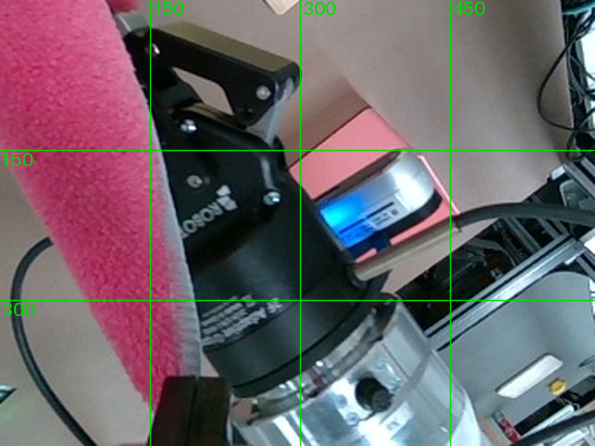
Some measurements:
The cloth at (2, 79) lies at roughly 187 millimetres from the camera.
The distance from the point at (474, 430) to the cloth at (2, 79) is 224 millimetres.
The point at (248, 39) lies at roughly 681 millimetres from the camera.
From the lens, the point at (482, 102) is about 1045 millimetres away.
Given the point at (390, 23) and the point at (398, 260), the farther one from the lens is the point at (390, 23).
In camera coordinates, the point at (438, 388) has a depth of 284 millimetres.
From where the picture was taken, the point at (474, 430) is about 292 millimetres away.
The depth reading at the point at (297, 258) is 269 millimetres.
